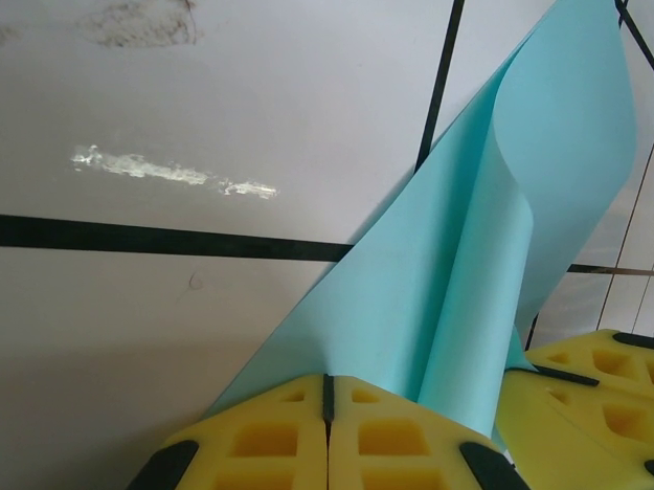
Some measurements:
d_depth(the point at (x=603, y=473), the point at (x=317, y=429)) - 2.9 cm
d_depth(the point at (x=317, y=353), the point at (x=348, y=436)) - 2.5 cm
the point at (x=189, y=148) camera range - 6.2 cm
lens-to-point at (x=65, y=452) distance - 6.1 cm
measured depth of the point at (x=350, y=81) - 7.9 cm
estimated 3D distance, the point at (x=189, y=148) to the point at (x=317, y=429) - 4.9 cm
